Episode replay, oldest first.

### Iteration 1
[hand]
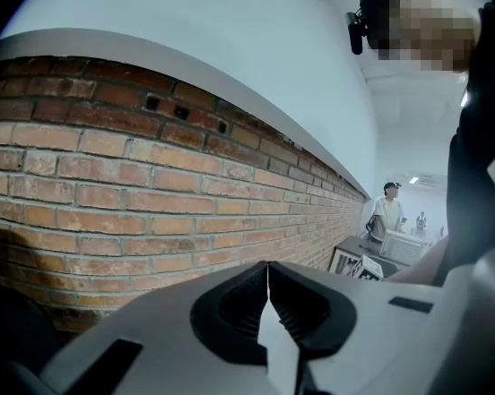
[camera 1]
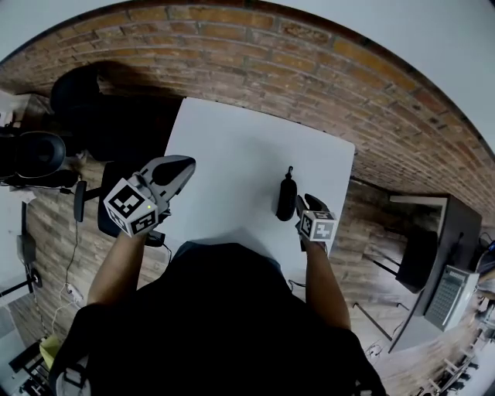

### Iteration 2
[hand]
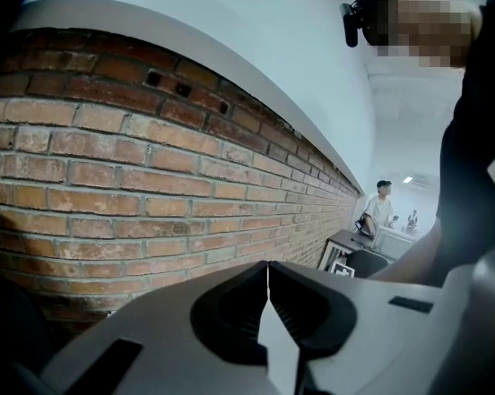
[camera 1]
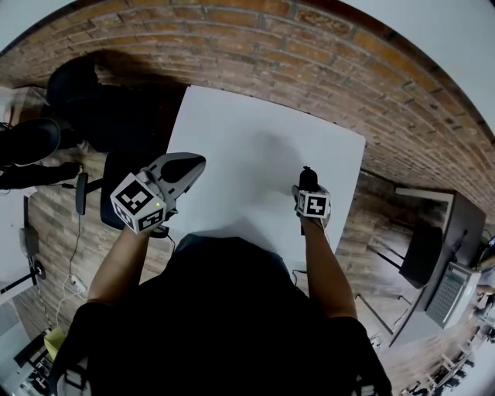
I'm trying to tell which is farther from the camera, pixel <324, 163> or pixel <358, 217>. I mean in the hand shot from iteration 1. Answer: pixel <358, 217>
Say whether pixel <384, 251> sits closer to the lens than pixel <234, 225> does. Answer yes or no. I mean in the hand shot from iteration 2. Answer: no
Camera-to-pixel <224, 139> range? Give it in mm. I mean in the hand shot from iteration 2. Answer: 375 mm
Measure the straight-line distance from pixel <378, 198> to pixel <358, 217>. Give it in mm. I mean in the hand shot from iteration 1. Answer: 717 mm
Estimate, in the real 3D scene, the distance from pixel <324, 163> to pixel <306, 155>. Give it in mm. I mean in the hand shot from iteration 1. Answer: 222 mm
